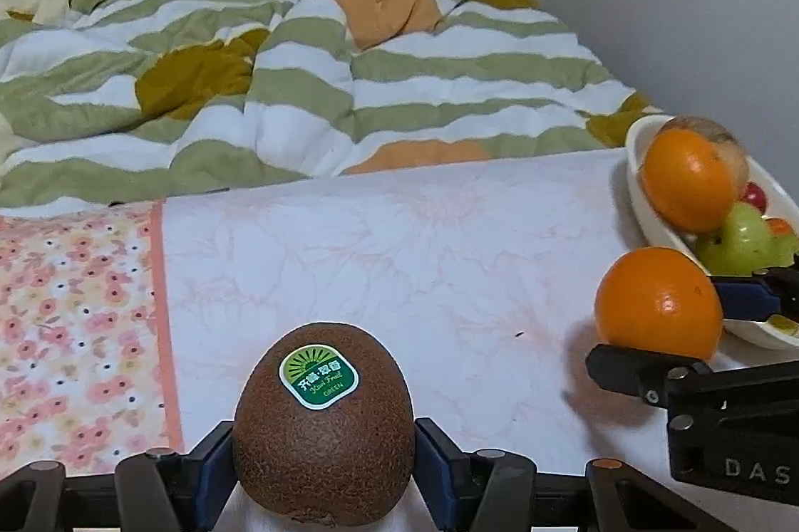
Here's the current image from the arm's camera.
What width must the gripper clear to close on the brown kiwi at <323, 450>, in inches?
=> 1.9 in.
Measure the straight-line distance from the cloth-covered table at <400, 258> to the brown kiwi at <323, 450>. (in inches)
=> 5.6 in.
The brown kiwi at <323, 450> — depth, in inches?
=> 5.1 in.
